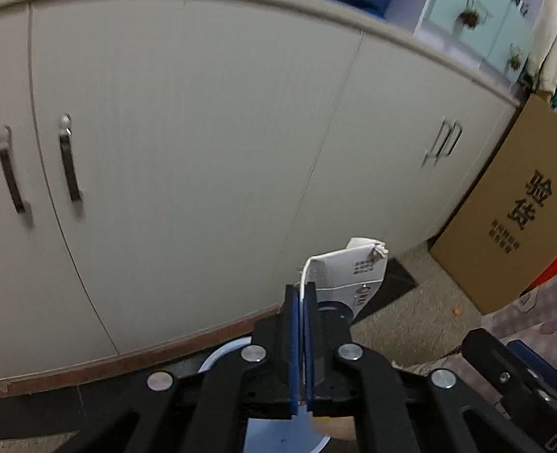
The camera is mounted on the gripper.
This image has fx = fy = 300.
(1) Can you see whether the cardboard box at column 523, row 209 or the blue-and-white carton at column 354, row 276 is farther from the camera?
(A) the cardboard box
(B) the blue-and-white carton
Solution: A
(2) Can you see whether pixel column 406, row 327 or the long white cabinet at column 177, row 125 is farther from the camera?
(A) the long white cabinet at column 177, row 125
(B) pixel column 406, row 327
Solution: B
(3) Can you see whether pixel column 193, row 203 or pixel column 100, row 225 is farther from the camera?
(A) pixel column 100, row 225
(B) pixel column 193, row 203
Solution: B
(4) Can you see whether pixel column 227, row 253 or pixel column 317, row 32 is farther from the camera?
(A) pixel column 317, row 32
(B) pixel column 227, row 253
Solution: B
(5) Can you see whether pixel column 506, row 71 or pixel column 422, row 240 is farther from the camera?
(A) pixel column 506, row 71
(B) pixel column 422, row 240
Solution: B
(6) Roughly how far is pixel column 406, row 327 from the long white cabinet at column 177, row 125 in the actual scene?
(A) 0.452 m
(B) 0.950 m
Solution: B
